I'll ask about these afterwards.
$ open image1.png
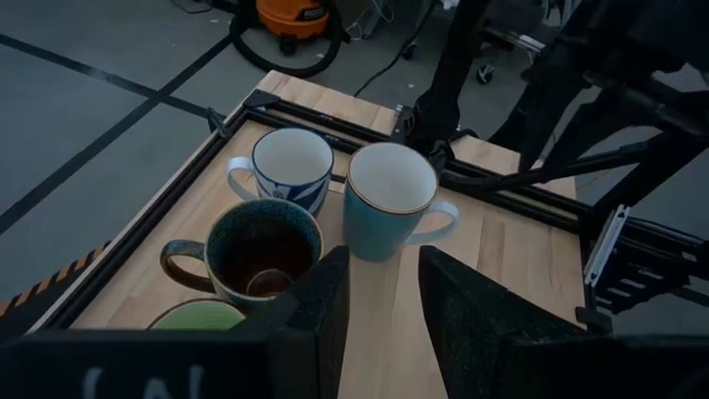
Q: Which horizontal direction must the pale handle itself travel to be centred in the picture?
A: right
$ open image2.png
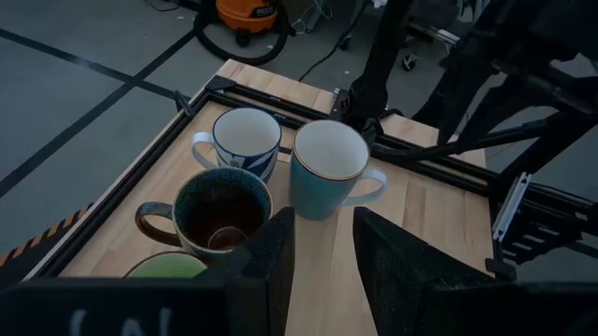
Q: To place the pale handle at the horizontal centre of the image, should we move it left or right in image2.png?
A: right
